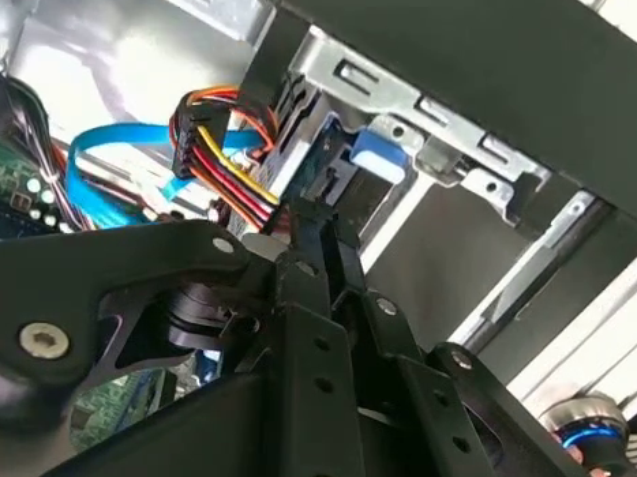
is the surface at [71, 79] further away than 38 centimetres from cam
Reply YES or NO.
NO.
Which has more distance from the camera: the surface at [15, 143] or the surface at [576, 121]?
The surface at [15, 143].
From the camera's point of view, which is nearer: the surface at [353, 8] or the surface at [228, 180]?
The surface at [353, 8].
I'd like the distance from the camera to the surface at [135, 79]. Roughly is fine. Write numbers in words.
Thirty centimetres.
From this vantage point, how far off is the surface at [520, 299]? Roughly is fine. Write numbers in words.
Eighteen centimetres.
